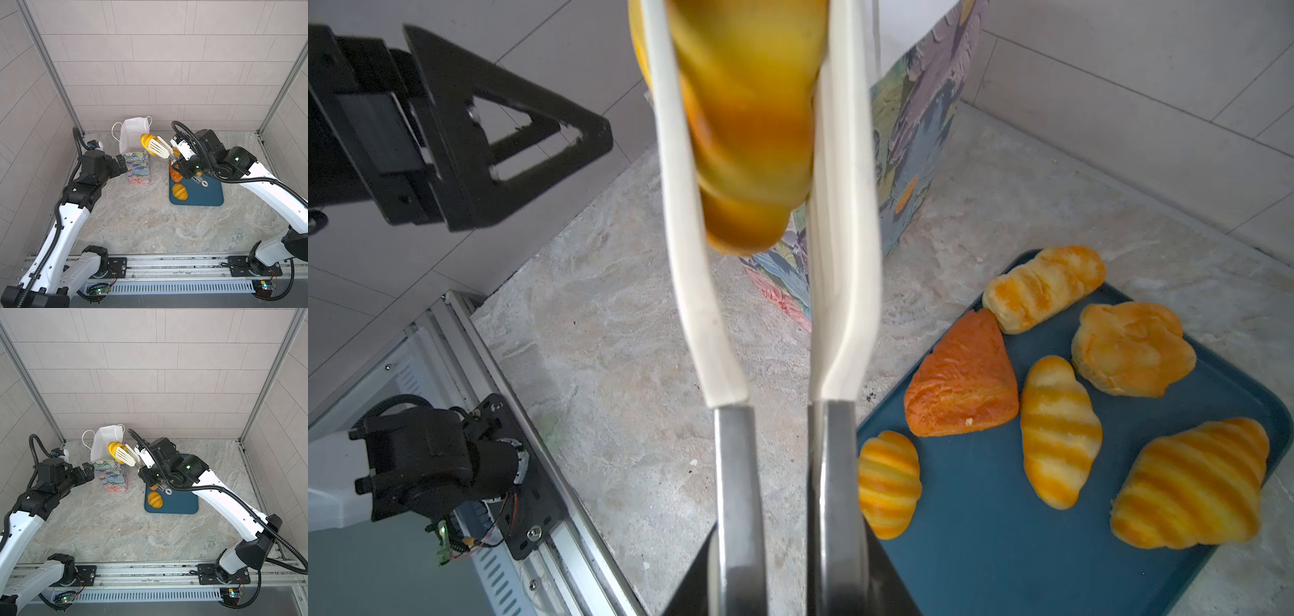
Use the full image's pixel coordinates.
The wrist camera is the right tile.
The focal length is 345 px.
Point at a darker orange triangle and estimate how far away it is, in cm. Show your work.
Position in the image: (964, 379)
Edge pixels: (906, 394), (1009, 360)
Apparent size = sqrt((1009 - 906)^2 + (394 - 360)^2) = 108 px
Real size: about 10.4 cm
Distance = focal length * real size / apparent size = 345 * 10.4 / 108 = 33.2 cm
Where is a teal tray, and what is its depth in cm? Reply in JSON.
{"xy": [1002, 532], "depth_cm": 33.0}
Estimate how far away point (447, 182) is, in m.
0.14
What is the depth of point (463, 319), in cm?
53.1
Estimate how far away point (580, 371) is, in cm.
47.1
